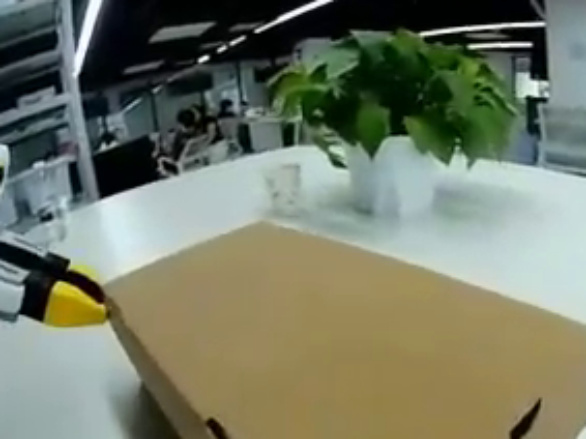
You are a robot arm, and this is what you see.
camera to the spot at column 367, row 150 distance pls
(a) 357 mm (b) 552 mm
(b) 552 mm
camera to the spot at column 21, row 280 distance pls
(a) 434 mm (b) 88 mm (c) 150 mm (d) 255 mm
(d) 255 mm
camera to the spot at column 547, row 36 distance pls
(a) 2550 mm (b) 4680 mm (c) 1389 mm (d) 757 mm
(b) 4680 mm
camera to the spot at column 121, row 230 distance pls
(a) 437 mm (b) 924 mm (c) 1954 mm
(b) 924 mm
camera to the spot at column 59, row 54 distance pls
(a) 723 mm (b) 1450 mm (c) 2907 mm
(c) 2907 mm
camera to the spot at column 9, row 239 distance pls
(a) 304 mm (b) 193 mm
(a) 304 mm
